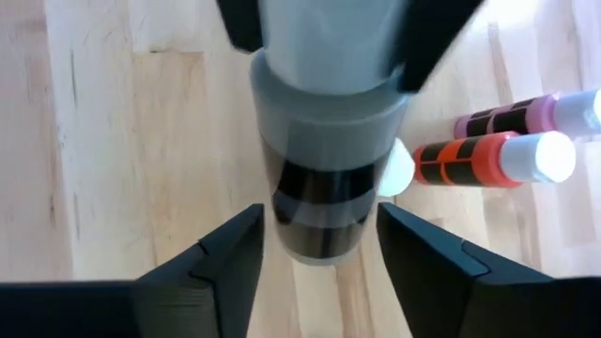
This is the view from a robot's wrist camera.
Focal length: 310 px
1. How far is the pink-bodied bottle at pixel 566,114 from the tool's pointing line, up or down, in the wrist camera image in cm? Leave out the unit. Positive means down.
-2.2
2. How far is the orange-bodied bottle at pixel 501,160 laterally from where the fingertips are in cm? Leave out the unit. Use signs: + is right.
10.4
3. How much farther forward along the gripper's pointing direction is the orange-bodied bottle at pixel 501,160 than the fingertips in cm? Leave out the unit.
6.5
